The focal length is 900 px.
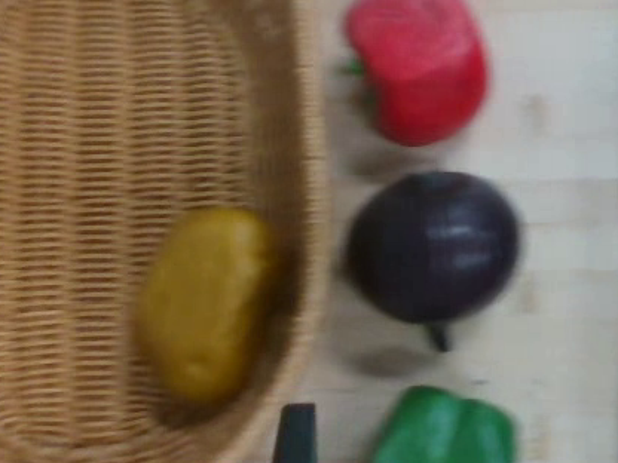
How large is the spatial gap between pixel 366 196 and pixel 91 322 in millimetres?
153

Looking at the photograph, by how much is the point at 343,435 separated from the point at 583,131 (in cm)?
19.8

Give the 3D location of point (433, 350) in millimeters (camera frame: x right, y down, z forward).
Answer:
(61, 59, 437)

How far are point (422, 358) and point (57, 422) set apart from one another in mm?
182

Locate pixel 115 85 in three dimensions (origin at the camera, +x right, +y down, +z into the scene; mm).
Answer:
(-104, -79, 498)

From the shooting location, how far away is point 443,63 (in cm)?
41.4

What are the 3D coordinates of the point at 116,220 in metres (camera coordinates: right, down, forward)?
(-0.100, -0.006, 0.475)

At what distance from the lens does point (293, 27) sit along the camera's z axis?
423 millimetres

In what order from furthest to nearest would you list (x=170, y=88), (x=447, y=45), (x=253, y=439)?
(x=170, y=88)
(x=447, y=45)
(x=253, y=439)

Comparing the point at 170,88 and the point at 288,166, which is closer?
the point at 288,166

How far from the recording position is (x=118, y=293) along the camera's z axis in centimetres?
46.3

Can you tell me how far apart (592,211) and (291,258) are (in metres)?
0.153

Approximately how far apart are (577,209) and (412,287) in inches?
4.64

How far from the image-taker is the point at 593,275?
43.7 centimetres

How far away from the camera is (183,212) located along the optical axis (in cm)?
47.1

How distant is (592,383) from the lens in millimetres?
422

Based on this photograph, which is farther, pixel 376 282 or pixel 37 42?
pixel 37 42

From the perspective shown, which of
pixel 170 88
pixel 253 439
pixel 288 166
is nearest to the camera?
pixel 253 439

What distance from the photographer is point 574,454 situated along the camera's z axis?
16.31 inches

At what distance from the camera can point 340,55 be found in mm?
490

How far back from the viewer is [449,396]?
1.253 ft

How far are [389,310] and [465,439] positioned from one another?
0.213 ft

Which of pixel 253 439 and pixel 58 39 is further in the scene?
pixel 58 39
